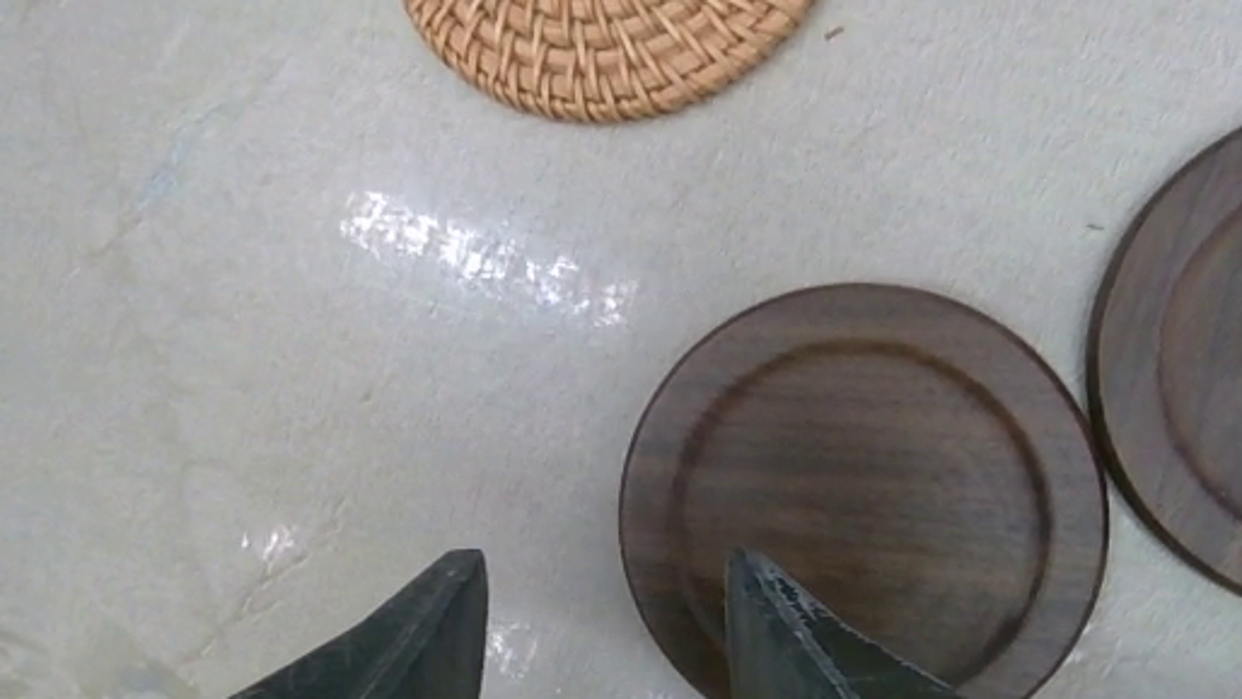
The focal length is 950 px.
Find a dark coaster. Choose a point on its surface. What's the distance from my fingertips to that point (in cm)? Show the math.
Where the fingertips would meet: at (602, 572), depth ≈ 14.9 cm
Dark coaster: at (873, 436), depth ≈ 17.6 cm
Ahead = object depth - fingertip depth = 17.6 - 14.9 = 2.7 cm
Right of the fingertips ≈ 5.0 cm
Down from the fingertips ≈ -2.2 cm
Straight-line distance = sqrt(ahead^2 + right^2 + down^2) = sqrt(2.7^2 + 5.0^2 + (-2.2)^2) = 6.1 cm
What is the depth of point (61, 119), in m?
0.227
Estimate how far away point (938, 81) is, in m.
0.176
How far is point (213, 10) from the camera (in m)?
0.215
